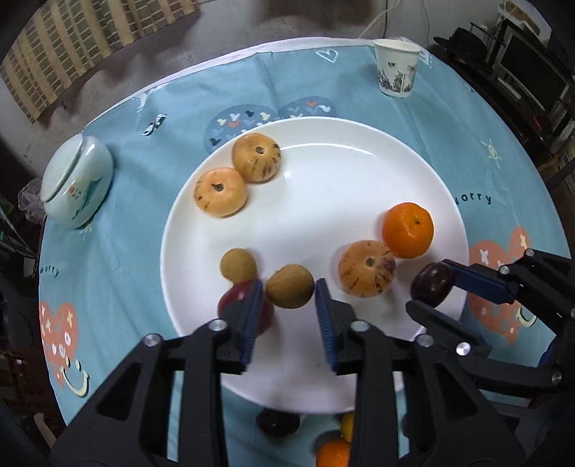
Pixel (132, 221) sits 20.5 cm from the camera.
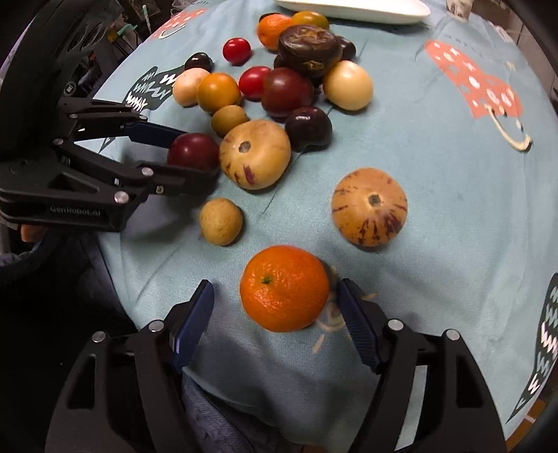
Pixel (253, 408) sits 10.3 cm from the camera.
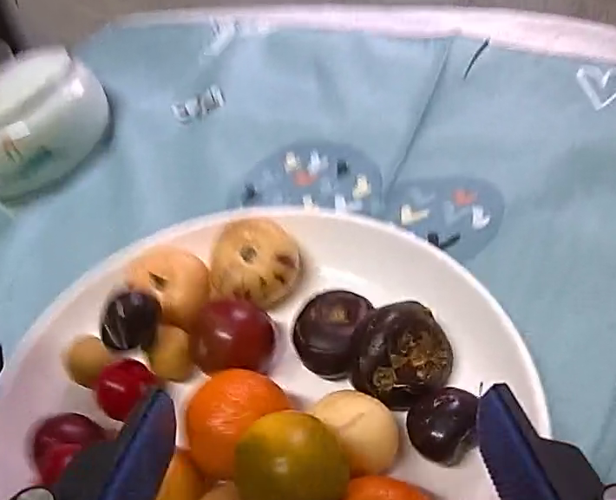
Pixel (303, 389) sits 23.7 cm from the camera.
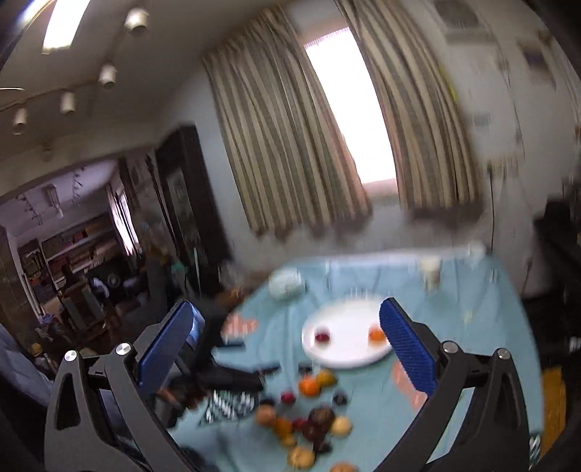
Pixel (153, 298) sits 203.6 cm from the camera.
